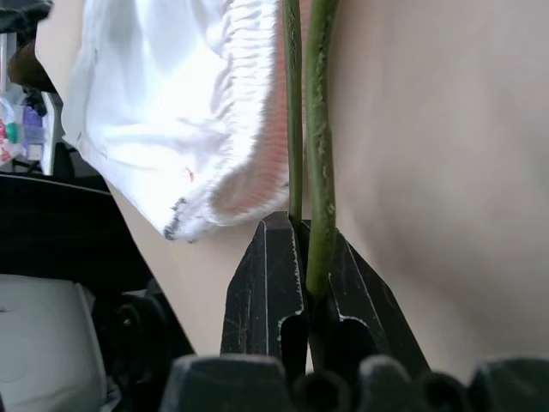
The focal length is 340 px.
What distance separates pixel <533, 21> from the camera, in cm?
Around 8.7 cm.
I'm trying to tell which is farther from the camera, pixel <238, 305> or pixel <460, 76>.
Pixel <460, 76>.
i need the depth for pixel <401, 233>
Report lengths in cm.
Around 11.3 cm.
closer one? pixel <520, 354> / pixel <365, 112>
Pixel <520, 354>.
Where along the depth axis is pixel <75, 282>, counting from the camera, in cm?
Around 35.0 cm.
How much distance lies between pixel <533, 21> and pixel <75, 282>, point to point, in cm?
Around 39.9 cm.
